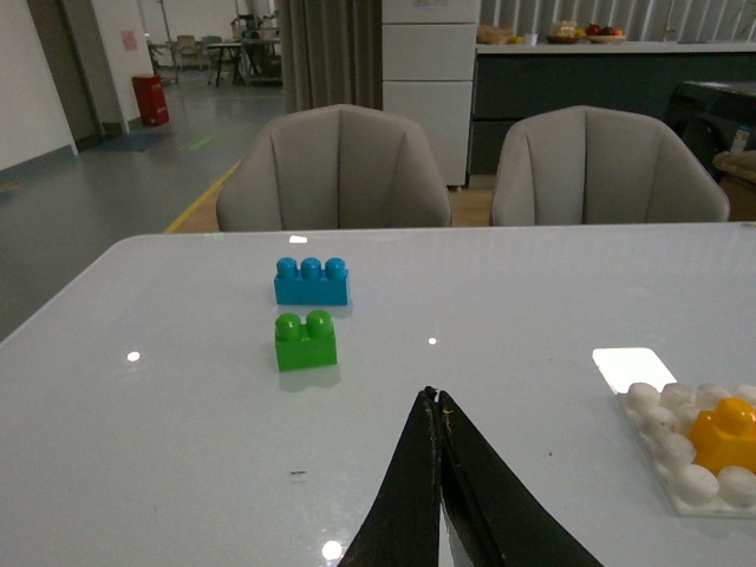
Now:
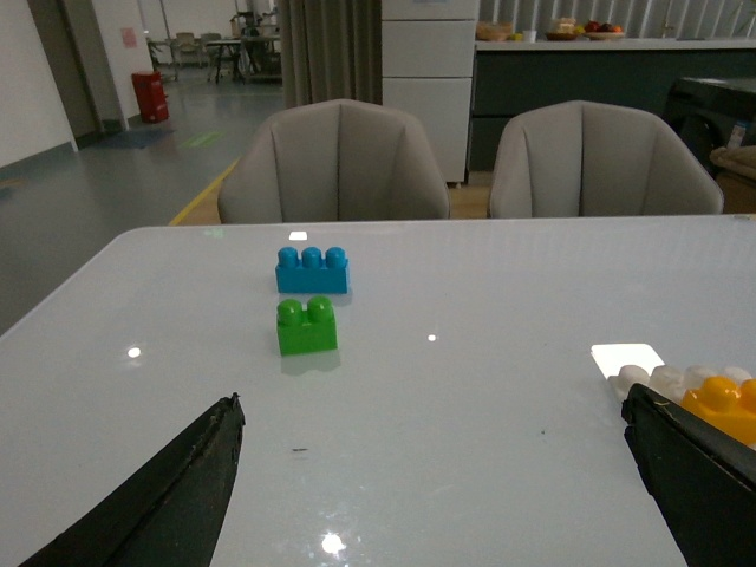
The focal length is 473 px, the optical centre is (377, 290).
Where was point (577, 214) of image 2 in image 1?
[580, 221]
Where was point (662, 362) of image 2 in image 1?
[672, 378]
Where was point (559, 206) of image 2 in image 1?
[562, 212]
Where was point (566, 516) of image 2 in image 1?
hidden
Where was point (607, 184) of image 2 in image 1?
[611, 190]
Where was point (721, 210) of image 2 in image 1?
[727, 217]
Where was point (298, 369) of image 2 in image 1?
[296, 385]
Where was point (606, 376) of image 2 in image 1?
[615, 392]
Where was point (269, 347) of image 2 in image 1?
[267, 362]
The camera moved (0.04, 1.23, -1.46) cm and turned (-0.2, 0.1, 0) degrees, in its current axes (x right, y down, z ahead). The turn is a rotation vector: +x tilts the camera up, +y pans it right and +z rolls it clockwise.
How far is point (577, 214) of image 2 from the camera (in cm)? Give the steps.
In image 1: (580, 221)
Lens distortion: small
Corrected for the turn = (580, 221) rotated by (0.2, -0.1, 0) degrees = (579, 219)
Parallax in y = 219 − 214 = 5 px, too small to triangulate
Estimated depth ≈ 107.2 cm
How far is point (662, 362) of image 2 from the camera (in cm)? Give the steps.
In image 1: (672, 378)
Lens distortion: small
Corrected for the turn = (672, 378) rotated by (0.2, -0.1, 0) degrees = (671, 376)
Parallax in y = 376 − 362 = 14 px
Pixels from centre = 376 − 290 = 86 px
Depth = (focal length × move down − pixels from centre × move ahead) / parallax = (473 × 1.23 − 86 × (-1.46)) / 14 = (581.79 − (-125.56)) / 14 = 707.35 / 14 = 50.5 cm
